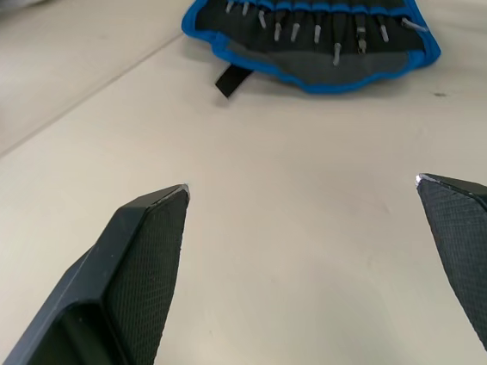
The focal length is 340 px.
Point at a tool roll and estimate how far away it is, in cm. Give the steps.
Pixel: (329, 34)
Edge pixels: (189, 35), (428, 29)
Span in pixels = sqrt((428 - 189)^2 + (35 - 29)^2) = 239 px
Actual span: about 20.2 cm
Distance = focal length * actual span / span in pixels = 340 * 20.2 / 239 = 28.7 cm
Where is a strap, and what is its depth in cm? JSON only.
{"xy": [233, 76], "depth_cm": 25.7}
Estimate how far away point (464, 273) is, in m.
0.079
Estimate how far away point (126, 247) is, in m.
0.063
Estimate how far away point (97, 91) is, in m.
0.249
